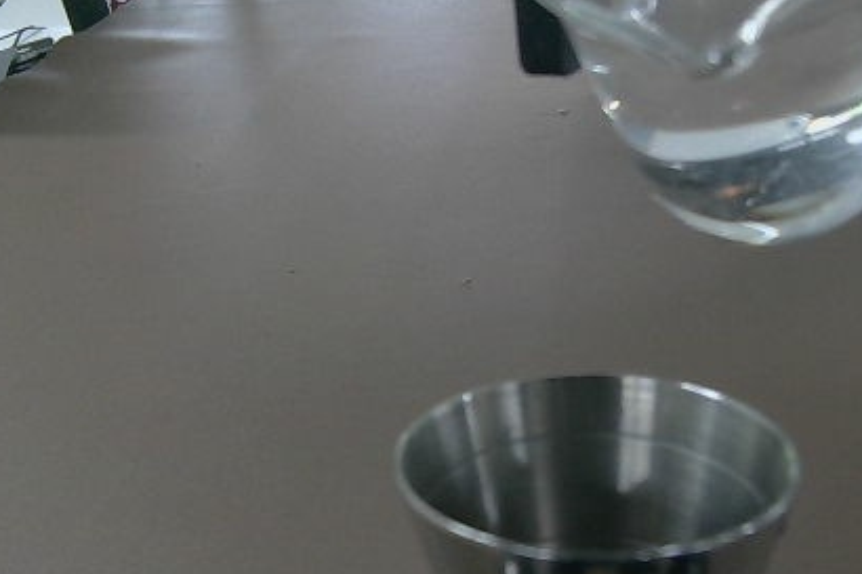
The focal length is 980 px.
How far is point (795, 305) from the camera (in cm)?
44.6
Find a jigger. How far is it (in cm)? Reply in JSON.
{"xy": [600, 514], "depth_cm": 14.0}
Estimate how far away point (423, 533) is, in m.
0.11
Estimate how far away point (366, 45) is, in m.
0.82
